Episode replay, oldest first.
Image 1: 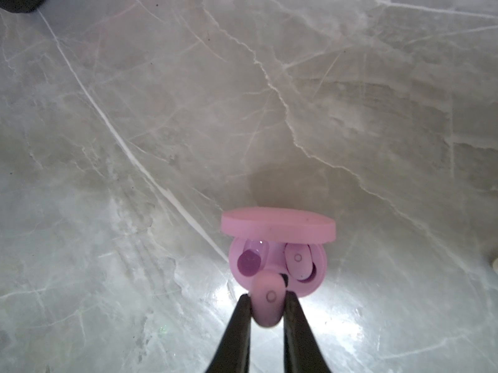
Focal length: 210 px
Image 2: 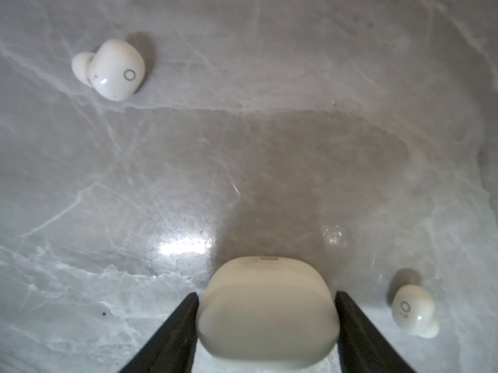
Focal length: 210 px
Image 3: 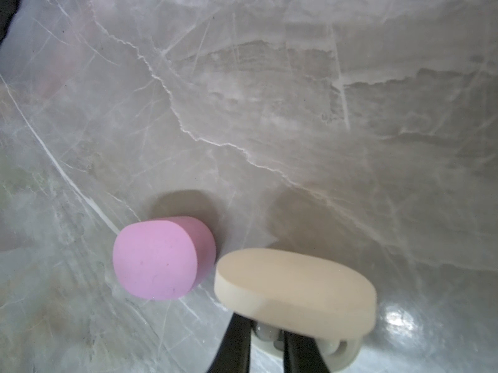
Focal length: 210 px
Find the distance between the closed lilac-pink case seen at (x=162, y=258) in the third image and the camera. 0.114 meters
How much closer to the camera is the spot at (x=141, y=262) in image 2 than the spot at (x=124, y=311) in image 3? 0.050 meters
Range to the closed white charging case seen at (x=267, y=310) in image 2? 0.078 meters
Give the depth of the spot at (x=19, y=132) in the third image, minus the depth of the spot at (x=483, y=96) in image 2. 0.127 meters
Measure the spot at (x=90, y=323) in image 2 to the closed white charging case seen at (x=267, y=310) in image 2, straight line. 0.110 meters
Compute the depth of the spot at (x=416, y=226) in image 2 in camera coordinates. 0.096 meters
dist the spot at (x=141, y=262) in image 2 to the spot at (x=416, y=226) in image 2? 0.138 meters
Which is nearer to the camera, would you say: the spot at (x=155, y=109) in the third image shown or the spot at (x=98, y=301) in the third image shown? the spot at (x=155, y=109) in the third image shown
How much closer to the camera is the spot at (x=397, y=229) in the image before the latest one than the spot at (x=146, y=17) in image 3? 0.053 meters
